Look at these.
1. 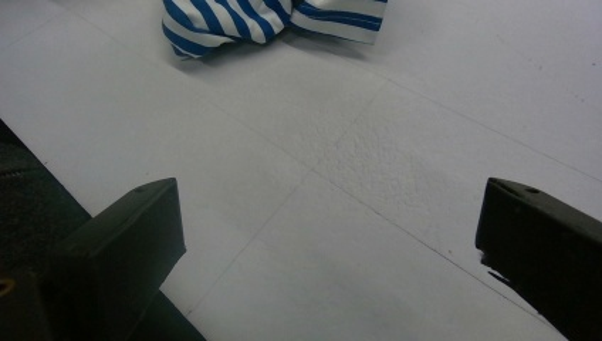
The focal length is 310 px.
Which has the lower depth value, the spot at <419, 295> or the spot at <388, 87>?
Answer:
That would be the spot at <419, 295>.
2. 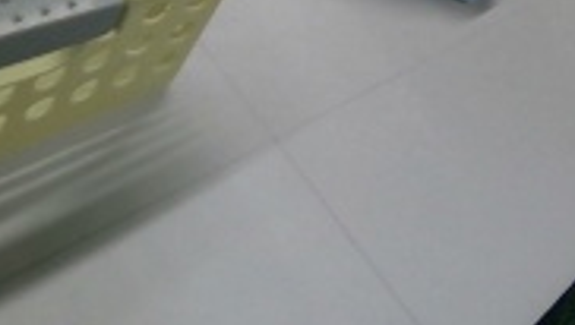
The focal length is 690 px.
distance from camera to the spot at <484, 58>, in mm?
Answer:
About 333mm from the camera.
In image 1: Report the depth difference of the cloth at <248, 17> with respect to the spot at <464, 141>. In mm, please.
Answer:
36mm more distance.
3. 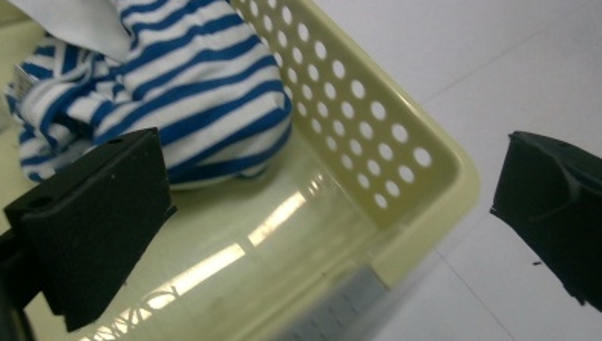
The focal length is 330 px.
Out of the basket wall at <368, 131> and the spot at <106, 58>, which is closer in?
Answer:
Going with the basket wall at <368, 131>.
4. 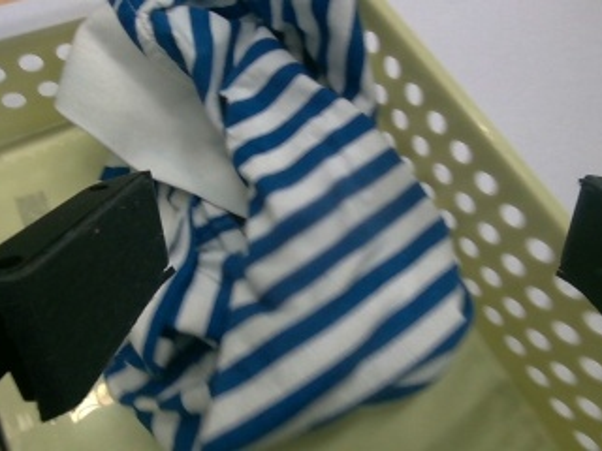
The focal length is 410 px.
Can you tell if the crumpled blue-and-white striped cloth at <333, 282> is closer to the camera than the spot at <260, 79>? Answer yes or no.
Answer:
Yes.
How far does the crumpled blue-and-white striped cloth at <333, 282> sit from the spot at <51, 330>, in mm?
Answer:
Approximately 95mm.
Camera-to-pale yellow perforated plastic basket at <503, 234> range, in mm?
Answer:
I'd say 148mm.
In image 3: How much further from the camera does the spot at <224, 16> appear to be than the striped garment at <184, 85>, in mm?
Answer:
Depth difference is 32mm.
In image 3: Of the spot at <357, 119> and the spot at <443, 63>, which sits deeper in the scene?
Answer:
The spot at <443, 63> sits farther back.
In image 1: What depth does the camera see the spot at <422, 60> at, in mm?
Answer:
It's 234mm away.
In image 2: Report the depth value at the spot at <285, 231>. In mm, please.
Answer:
231mm from the camera.
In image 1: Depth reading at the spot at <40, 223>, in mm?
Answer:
Around 189mm.
